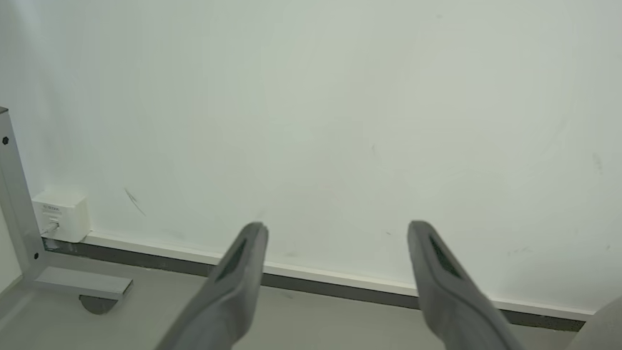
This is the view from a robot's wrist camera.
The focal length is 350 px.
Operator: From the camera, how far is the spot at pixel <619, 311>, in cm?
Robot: 49.6
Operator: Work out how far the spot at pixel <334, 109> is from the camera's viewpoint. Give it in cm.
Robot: 63.5
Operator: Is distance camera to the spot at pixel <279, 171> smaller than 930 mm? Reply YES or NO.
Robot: YES
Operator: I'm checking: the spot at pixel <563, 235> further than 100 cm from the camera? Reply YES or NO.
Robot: NO
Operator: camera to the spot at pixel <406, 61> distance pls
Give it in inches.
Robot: 23.4
